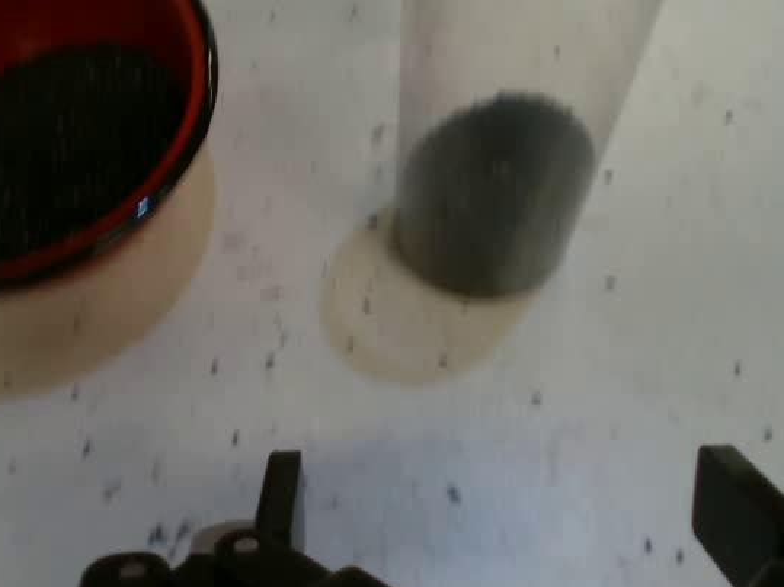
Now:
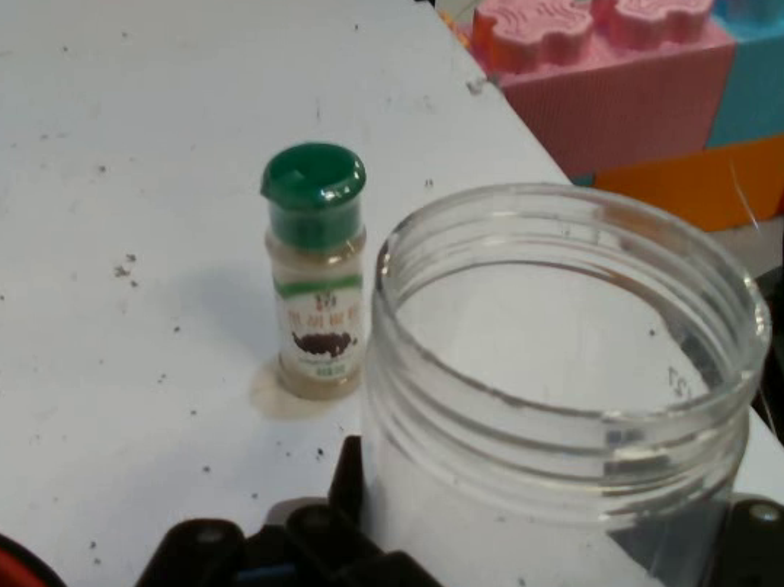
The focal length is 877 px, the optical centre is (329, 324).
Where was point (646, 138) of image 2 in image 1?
out of view
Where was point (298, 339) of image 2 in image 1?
out of view
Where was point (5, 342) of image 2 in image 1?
out of view
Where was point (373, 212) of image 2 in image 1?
out of view
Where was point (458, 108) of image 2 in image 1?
out of view
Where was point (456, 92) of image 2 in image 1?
out of view
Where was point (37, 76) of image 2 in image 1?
out of view
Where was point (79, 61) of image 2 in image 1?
out of view
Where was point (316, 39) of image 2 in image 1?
out of view
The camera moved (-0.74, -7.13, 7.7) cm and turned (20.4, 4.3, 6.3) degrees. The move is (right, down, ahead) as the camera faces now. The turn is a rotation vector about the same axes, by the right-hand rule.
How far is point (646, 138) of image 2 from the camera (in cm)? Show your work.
Same point in image 1: out of view, so can't triangulate
Depth by eye ≈ 108.7 cm
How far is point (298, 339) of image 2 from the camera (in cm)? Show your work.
Same point in image 1: out of view, so can't triangulate
Depth by eye ≈ 34.4 cm
